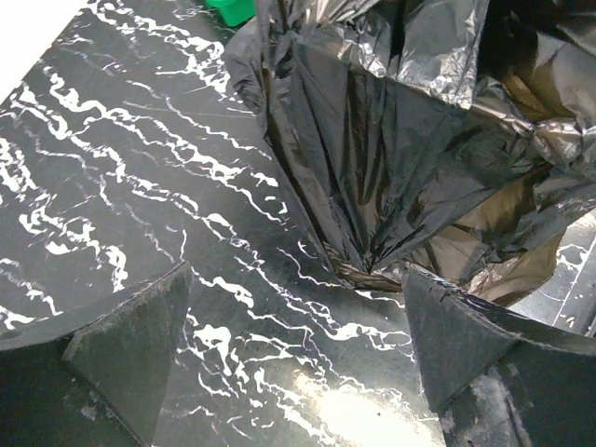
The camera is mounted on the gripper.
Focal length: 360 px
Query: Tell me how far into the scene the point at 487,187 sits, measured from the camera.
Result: ~16.4 cm
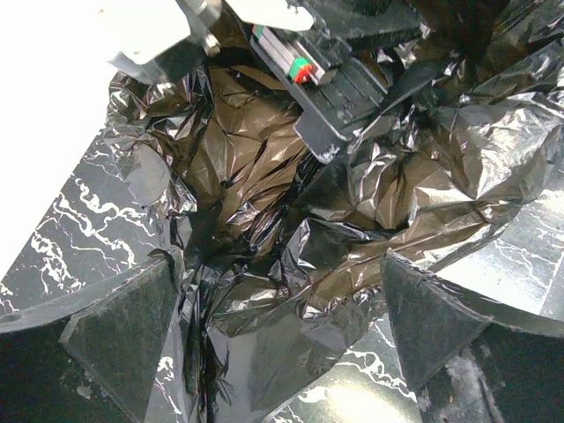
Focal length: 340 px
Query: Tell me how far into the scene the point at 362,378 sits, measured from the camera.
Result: ~40.6 cm
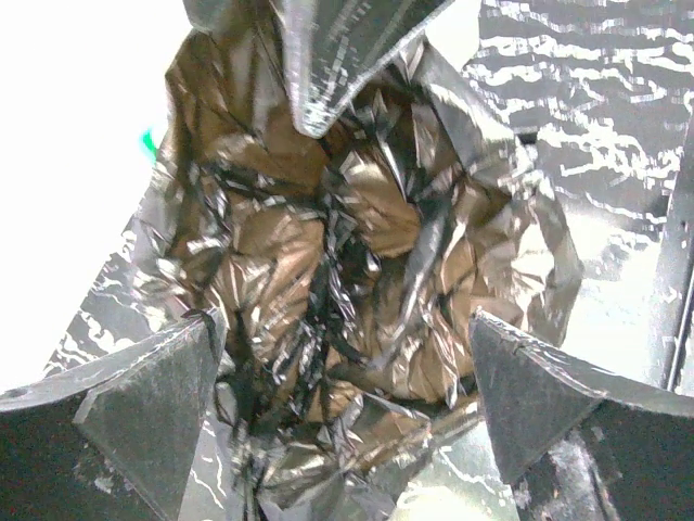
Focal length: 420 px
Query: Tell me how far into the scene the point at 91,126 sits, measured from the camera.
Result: ~56.3 cm
